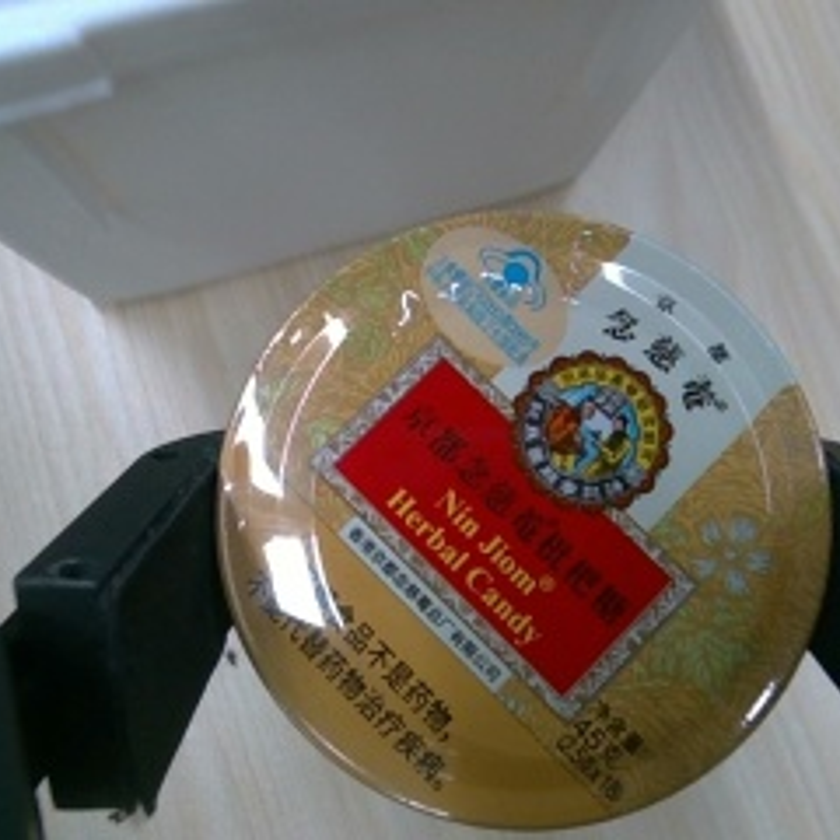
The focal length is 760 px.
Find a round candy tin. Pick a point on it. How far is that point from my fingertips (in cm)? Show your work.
Where the fingertips would meet: pixel (492, 478), depth ≈ 11.2 cm
Round candy tin: pixel (523, 523), depth ≈ 7.8 cm
Ahead = object depth − fingertip depth = 7.8 − 11.2 = -3.4 cm
Right of the fingertips ≈ 0.0 cm
Down from the fingertips ≈ 0.2 cm
Total distance = √(ahead² + right² + down²) = √((-3.4)² + 0.0² + 0.2²) = 3.4 cm
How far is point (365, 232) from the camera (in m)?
0.215
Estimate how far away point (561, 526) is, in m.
0.078
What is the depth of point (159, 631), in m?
0.073
